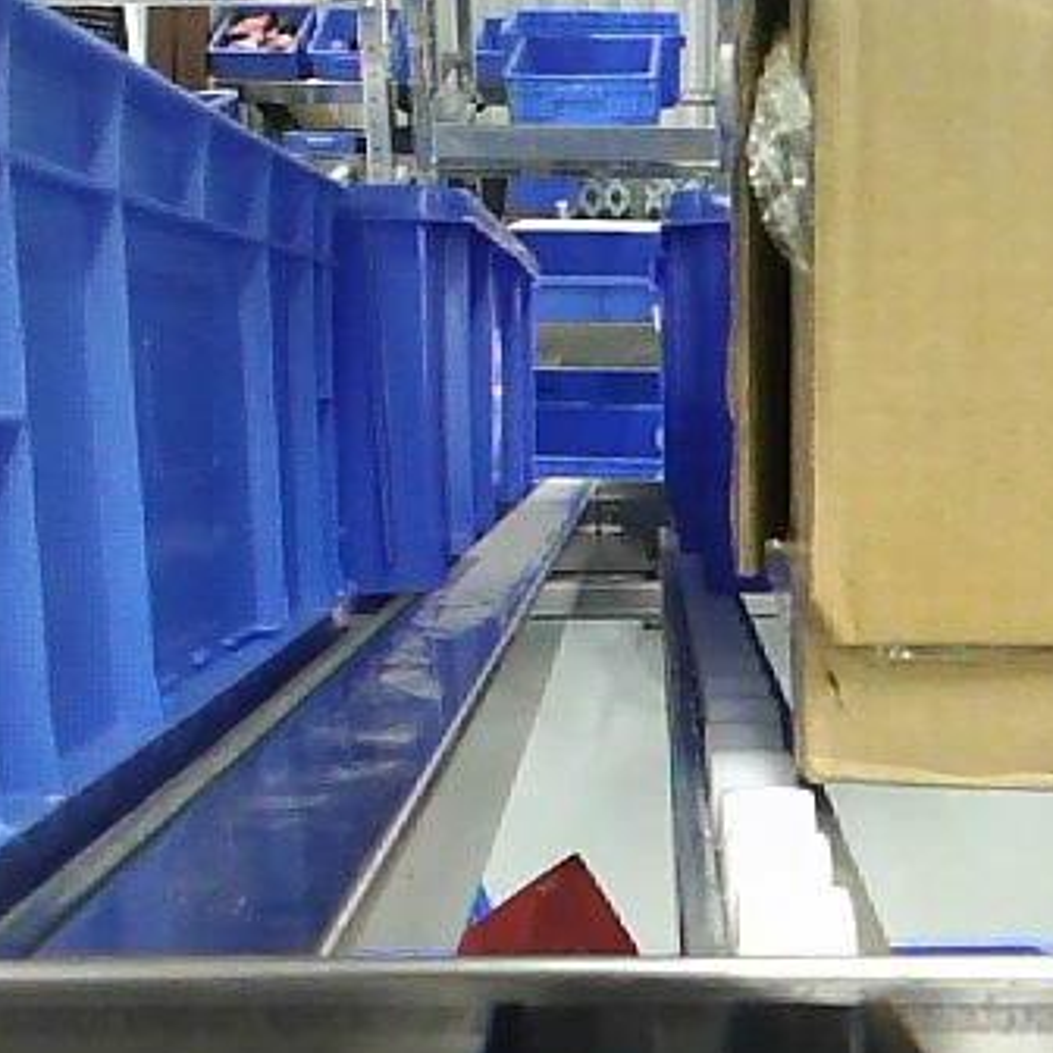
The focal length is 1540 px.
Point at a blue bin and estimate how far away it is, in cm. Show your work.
Position in the image: (415, 267)
Edges: (432, 186), (432, 584)
Size in pixels = 584 - 186 = 398 px
Physical size ≈ 16.5 cm
Depth = focal length · physical size / size in pixels = 1540 · 16.5 / 398 = 63.8 cm
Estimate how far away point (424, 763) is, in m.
0.391
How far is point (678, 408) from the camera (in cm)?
73.0
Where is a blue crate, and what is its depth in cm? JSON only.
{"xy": [4, 471], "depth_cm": 30.3}
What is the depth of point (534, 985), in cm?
21.2
